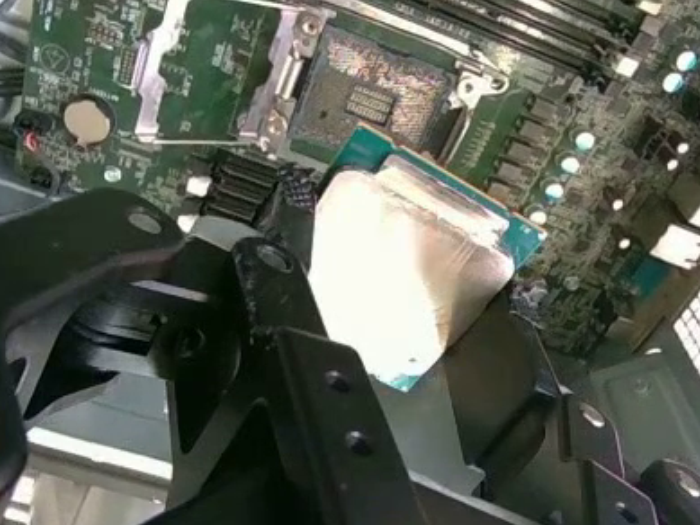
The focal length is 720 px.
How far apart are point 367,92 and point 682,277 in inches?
6.58

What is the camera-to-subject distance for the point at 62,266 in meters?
0.086

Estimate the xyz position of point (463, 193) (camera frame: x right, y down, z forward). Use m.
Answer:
(0.023, -0.014, 0.146)

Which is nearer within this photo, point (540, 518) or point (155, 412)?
point (540, 518)

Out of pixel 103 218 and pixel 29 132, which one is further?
pixel 29 132

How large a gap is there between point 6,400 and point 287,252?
57 millimetres

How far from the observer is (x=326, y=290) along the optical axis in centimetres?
14.0

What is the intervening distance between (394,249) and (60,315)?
7.1 centimetres

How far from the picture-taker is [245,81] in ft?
1.014

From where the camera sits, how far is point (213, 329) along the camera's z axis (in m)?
0.108

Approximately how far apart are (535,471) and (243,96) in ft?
0.798

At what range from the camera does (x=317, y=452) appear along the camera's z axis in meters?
0.073

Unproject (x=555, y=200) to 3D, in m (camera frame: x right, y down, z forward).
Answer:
(0.095, -0.029, 0.334)

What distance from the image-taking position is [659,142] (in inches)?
12.23

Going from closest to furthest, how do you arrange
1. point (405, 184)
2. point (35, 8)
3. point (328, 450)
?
point (328, 450) → point (405, 184) → point (35, 8)

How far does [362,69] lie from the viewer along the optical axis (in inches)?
11.89

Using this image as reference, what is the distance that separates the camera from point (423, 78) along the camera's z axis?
0.304 m

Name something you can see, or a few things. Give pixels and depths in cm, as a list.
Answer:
- cpu cover (198, 67): 30.6 cm
